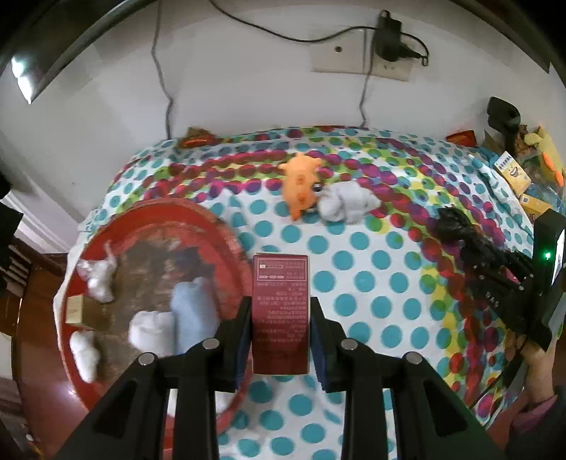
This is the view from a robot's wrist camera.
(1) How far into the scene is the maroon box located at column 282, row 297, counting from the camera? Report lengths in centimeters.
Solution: about 10.4 centimeters
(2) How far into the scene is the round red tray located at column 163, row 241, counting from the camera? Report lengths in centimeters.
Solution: about 27.7 centimeters
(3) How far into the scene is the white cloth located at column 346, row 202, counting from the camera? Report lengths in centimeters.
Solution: about 22.5 centimeters
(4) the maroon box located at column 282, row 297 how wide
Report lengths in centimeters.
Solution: about 2.8 centimeters
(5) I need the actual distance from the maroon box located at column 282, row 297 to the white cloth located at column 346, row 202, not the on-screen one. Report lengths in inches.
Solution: about 6.2 inches
